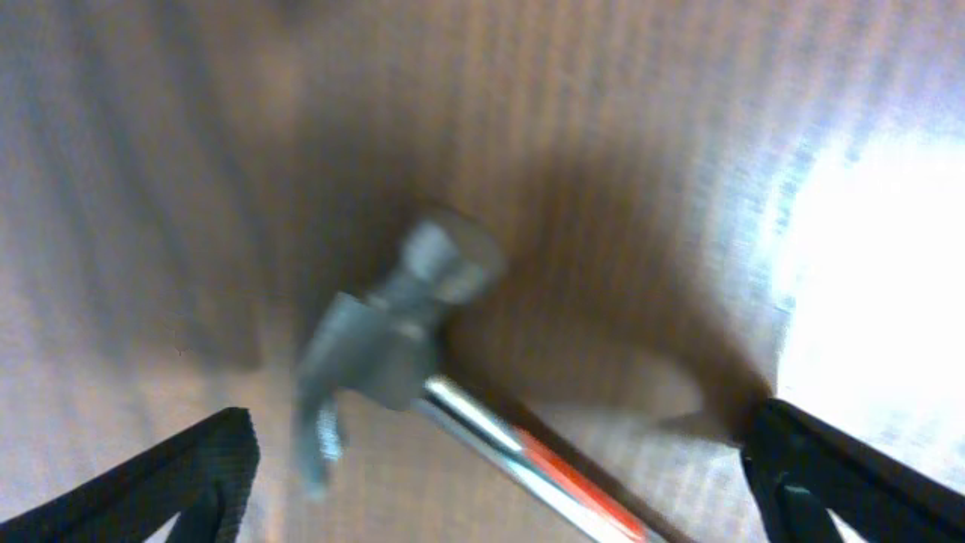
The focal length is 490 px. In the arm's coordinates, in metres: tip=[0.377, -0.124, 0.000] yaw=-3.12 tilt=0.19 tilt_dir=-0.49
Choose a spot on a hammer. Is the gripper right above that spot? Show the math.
Hammer: pixel (373, 349)
Going straight down, the gripper lands at: (485, 418)
Offset right in the picture: about -0.022 m
Offset up in the picture: about 0.017 m
Picture right, in the arm's axes = (cos(yaw), sin(yaw)) = (cos(-3.12), sin(-3.12)) = (-1.000, -0.022)
Picture up, in the arm's axes = (-sin(yaw), cos(yaw)) = (0.022, -1.000)
Move = offset right * picture right + offset up * picture up = -0.022 * (-1.000, -0.022) + 0.017 * (0.022, -1.000) = (0.022, -0.017) m
Goal = tip + move = (0.377, -0.124) + (0.022, -0.017) = (0.399, -0.141) m
Distance to move = sqrt(0.022^2 + (-0.017)^2) = 0.028 m
Lined up (within 0.02 m)? 0.028 >= 0.02, so no
